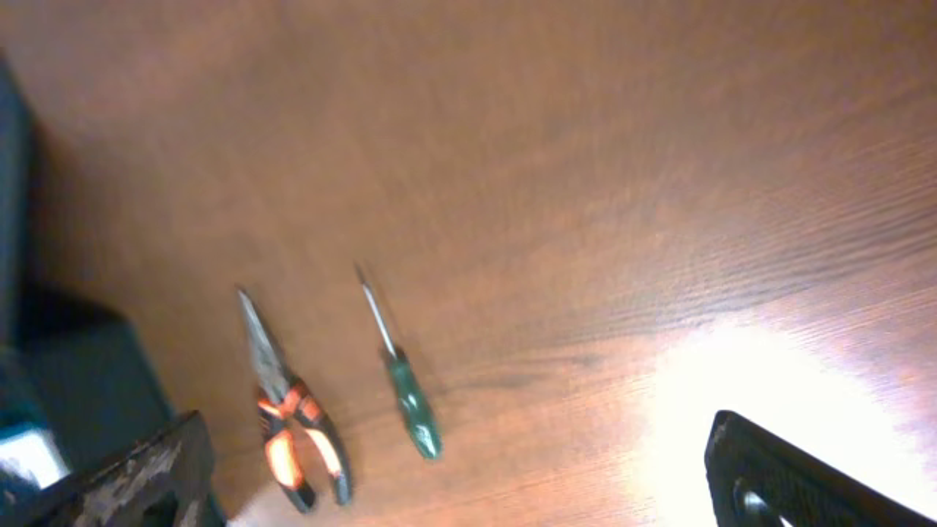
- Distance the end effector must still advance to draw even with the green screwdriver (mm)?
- About 186 millimeters along the axis.
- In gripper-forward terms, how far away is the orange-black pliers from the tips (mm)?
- Around 197 millimeters to go.
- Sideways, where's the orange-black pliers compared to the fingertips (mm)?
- 131 millimeters to the left to line up with the orange-black pliers.
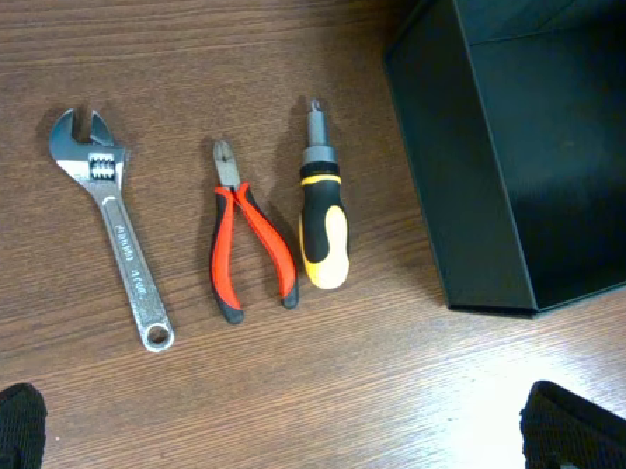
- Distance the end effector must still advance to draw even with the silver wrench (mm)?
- About 185 millimeters along the axis.
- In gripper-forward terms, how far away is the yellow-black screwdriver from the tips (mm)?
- Around 177 millimeters to go.
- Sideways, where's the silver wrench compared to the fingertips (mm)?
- 116 millimeters to the left to line up with the silver wrench.
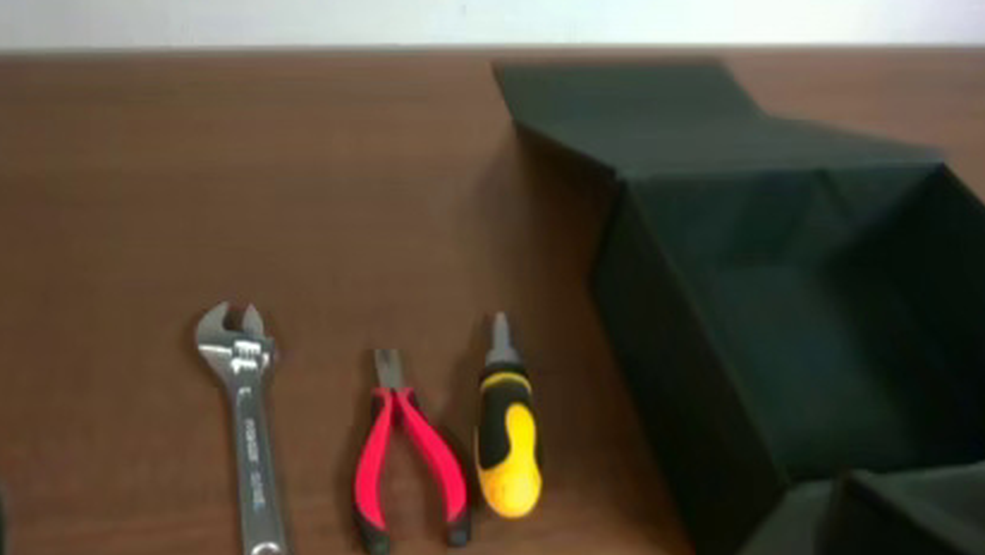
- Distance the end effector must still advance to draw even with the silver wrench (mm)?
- About 253 millimeters along the axis.
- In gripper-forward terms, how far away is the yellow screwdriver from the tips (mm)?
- Around 203 millimeters to go.
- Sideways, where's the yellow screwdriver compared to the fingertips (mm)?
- 34 millimeters to the right to line up with the yellow screwdriver.
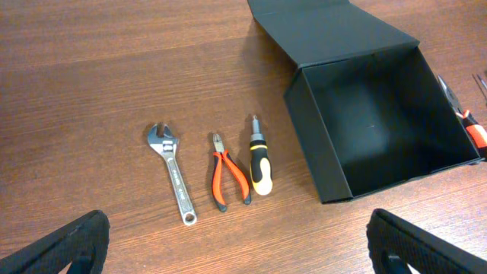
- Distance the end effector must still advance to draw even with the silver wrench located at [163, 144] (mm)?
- About 239 millimeters along the axis.
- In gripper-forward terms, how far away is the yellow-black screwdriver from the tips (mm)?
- Around 211 millimeters to go.
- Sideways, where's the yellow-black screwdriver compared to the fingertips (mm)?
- 23 millimeters to the right to line up with the yellow-black screwdriver.
